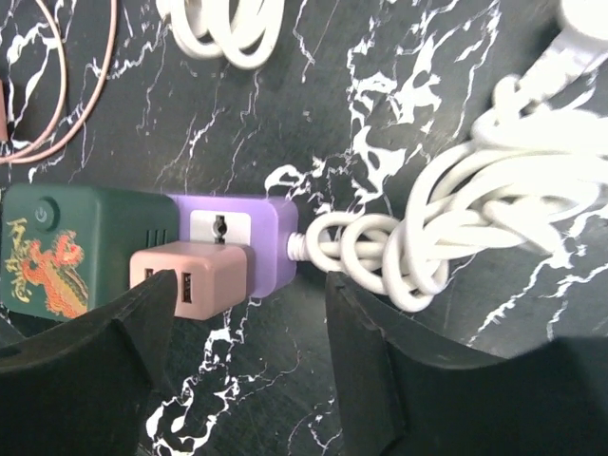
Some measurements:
| lens-to-pink cube plug at pixel x=189, y=275 distance | 0.161 meters |
| greater camera distance (pixel x=574, y=211, the purple power strip at pixel x=265, y=237) | the purple power strip at pixel x=265, y=237 |
| closer to viewer pixel x=426, y=69 vs the green adapter at pixel x=84, y=256 | the green adapter at pixel x=84, y=256 |
| pixel x=551, y=218 z distance from camera | 0.165 meters |
| depth of pixel x=35, y=47 | 0.263 meters |
